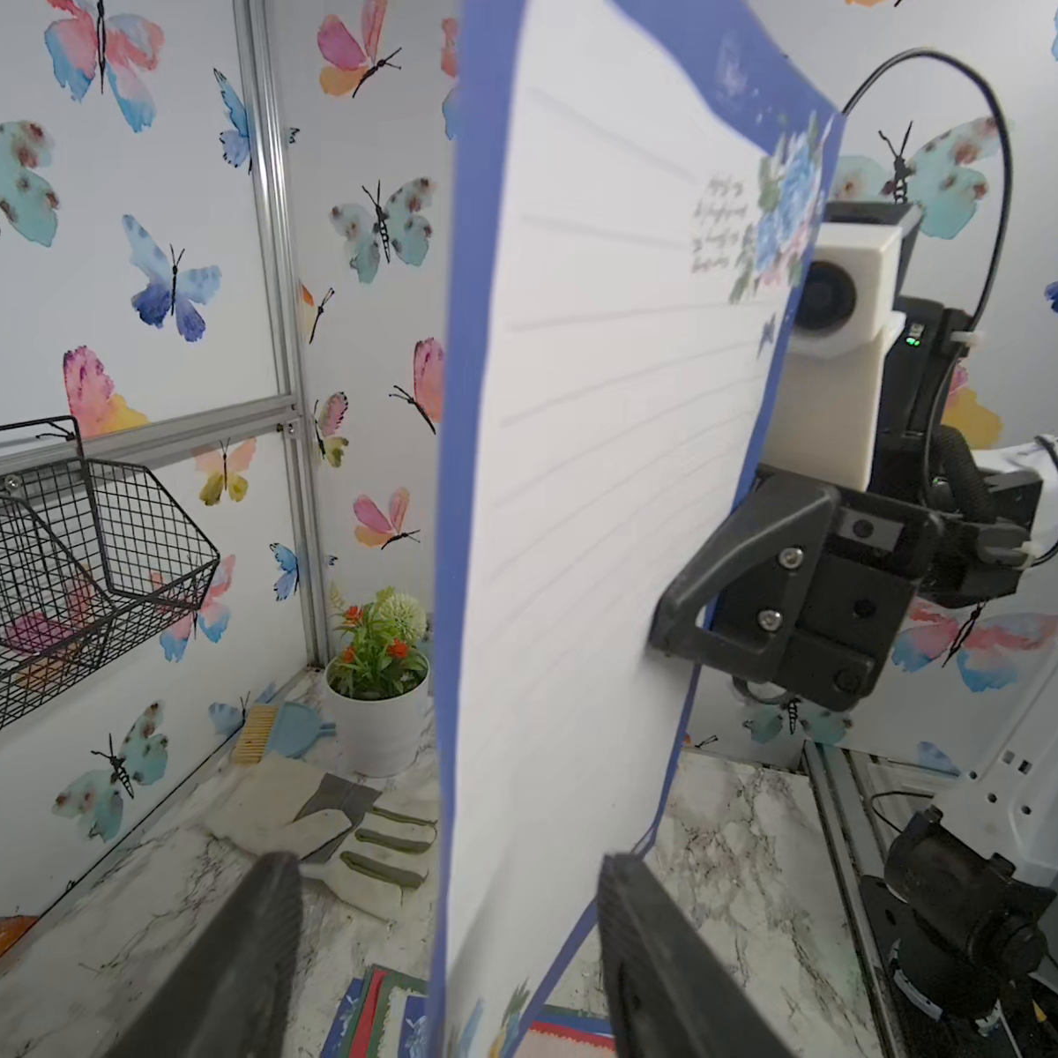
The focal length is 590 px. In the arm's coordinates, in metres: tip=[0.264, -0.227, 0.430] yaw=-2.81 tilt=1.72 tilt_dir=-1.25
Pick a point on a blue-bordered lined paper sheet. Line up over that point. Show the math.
Blue-bordered lined paper sheet: pixel (648, 148)
Going straight down, the gripper lands at: (442, 875)
Offset right in the picture: about 0.029 m
Offset up in the picture: about 0.009 m
Picture right, in the arm's axes = (cos(yaw), sin(yaw)) = (cos(-2.81), sin(-2.81)) = (-0.946, -0.326)
Picture up, in the arm's axes = (-sin(yaw), cos(yaw)) = (0.326, -0.946)
Move = offset right * picture right + offset up * picture up = 0.029 * (-0.946, -0.326) + 0.009 * (0.326, -0.946) = (-0.025, -0.018) m
Goal = tip + move = (0.264, -0.227) + (-0.025, -0.018) = (0.239, -0.245) m
Distance to move = sqrt((-0.025)^2 + (-0.018)^2) = 0.031 m
Lined up before moving (within 0.02 m)? 0.031 >= 0.02, so no
